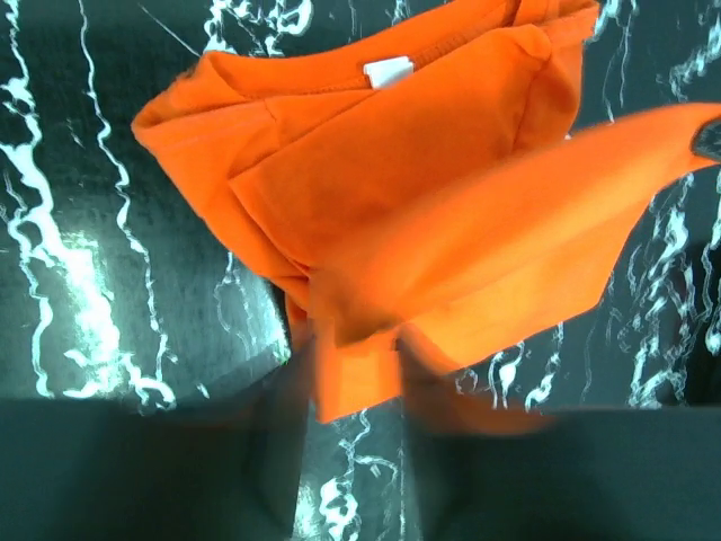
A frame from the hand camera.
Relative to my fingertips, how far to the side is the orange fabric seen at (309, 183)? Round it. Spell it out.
Left three centimetres
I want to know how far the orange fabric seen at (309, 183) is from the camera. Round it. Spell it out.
Twenty-three centimetres
